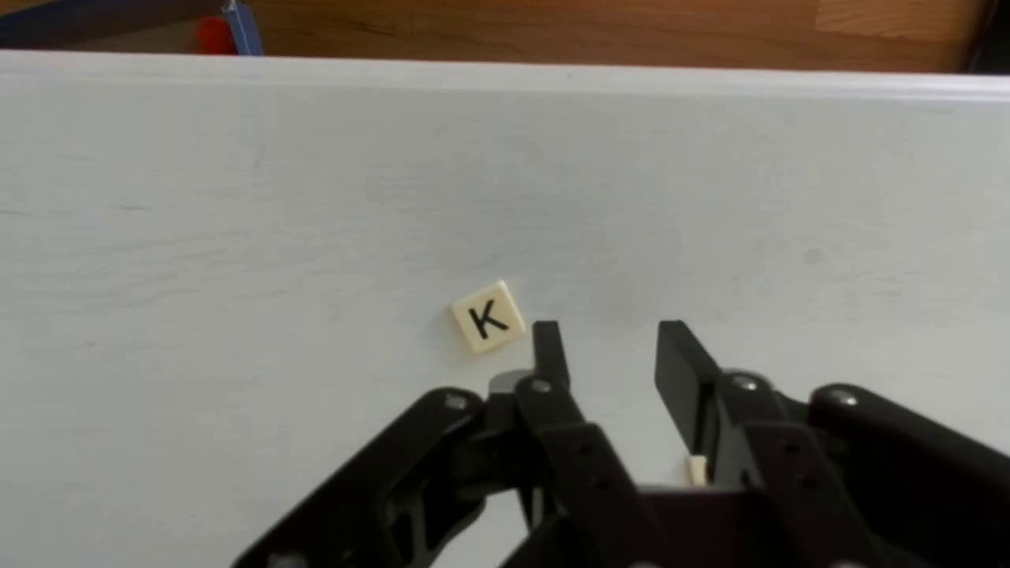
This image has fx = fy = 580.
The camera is 0.176 meters above the tabletop.
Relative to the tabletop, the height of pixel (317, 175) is 0.000 meters.
